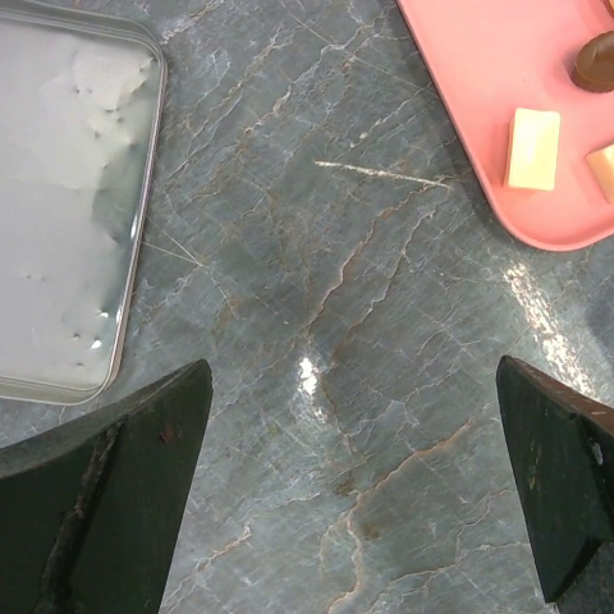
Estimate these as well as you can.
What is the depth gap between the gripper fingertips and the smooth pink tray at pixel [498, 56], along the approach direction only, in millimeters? Close to 167 millimeters.
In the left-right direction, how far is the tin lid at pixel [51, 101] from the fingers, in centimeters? About 14.8 centimeters left, I think.
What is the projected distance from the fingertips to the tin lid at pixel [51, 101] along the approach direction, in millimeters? Still 152 millimeters.
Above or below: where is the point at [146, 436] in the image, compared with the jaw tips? In the image, the point at [146, 436] is below the jaw tips.
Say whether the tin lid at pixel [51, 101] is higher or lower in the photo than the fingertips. The tin lid at pixel [51, 101] is higher in the photo.
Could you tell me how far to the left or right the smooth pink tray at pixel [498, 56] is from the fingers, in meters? Roughly 0.069 meters right.
